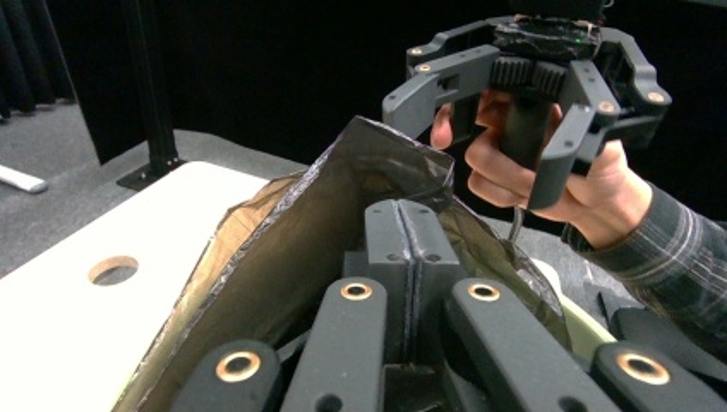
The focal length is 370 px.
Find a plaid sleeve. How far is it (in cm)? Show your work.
Position in the image: (667, 261)
Edges: (638, 297), (696, 215)
Size in the image = sqrt((696 - 638)^2 + (297 - 215)^2) = 100 px
Actual size ≈ 7.7 cm
Distance = focal length * actual size / size in the image = 370 * 7.7 / 100 = 28.5 cm
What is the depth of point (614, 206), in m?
0.25
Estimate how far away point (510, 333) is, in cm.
6.3
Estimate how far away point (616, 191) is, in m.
0.23
